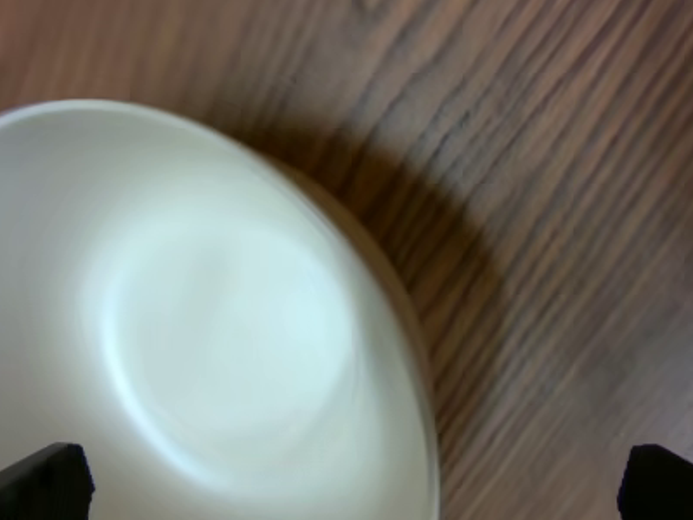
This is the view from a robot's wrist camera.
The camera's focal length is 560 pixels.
What's the straight distance from the spot at pixel column 196, row 328 over to the spot at pixel column 165, row 340?
1. 1.6 centimetres
2. 3.1 centimetres
3. 6.3 centimetres
-> 1.
How far from the camera would you say the spot at pixel column 565, row 200 is?
1. 1.8 centimetres
2. 3.7 centimetres
3. 7.7 centimetres
4. 15.9 centimetres
-> 4.
Work out how far the spot at pixel column 359, row 345 is from the camera's viewpoint.
1. 18.4 centimetres
2. 62.7 centimetres
3. 33.9 centimetres
4. 115.7 centimetres
-> 1.
what depth is the spot at pixel column 165, row 340 at
1. 41.4 centimetres
2. 80.4 centimetres
3. 21.3 centimetres
4. 11.0 centimetres
-> 3.
The spot at pixel column 196, row 328 and the spot at pixel column 529, row 44: which of them is farther from the lens?
1. the spot at pixel column 529, row 44
2. the spot at pixel column 196, row 328
-> 2.
How far off is the spot at pixel column 63, row 186 from whoever took this picture?
1. 52.5 centimetres
2. 25.8 centimetres
3. 36.8 centimetres
4. 18.1 centimetres
-> 4.
Is the spot at pixel column 423, row 319 at less than 7 centimetres from the camera?
1. No
2. Yes
-> 1.
